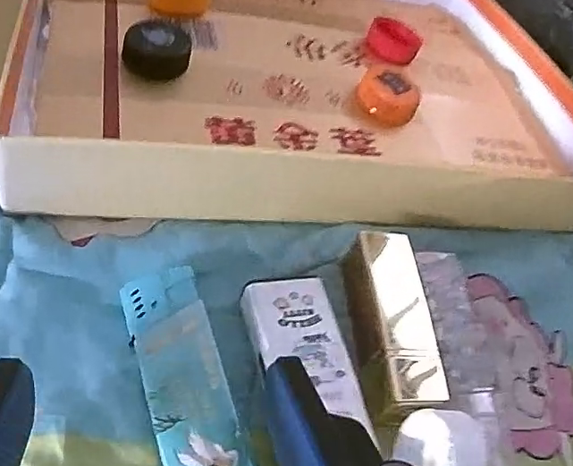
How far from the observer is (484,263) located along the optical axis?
20.9 centimetres

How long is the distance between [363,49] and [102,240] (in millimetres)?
191

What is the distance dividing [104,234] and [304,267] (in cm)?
6.5

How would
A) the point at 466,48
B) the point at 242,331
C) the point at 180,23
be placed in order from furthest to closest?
1. the point at 466,48
2. the point at 180,23
3. the point at 242,331

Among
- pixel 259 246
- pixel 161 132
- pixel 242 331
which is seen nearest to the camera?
pixel 242 331

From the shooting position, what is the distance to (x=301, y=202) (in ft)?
0.607

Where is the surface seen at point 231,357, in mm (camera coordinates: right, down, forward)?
(-15, 35, 150)

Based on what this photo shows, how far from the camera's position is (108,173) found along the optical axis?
0.154m

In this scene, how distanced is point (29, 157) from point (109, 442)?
0.268ft

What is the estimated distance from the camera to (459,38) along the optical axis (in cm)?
35.4

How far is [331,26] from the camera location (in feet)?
0.983

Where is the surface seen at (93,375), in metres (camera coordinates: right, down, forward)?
(-0.050, 0.038, 0.135)

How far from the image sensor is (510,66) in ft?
1.114

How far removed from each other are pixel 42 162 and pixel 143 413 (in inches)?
2.99

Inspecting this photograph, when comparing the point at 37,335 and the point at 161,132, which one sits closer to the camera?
the point at 37,335

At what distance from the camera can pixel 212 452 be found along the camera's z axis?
0.124m

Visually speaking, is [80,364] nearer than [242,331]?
Yes

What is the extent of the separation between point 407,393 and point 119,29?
0.199 meters

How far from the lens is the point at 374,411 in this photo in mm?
149

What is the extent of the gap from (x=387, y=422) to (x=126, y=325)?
7.9 centimetres

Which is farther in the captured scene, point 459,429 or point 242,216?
point 242,216

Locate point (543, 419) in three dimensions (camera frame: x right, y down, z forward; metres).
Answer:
(0.094, 0.063, 0.172)

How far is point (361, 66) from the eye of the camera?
27.5 centimetres
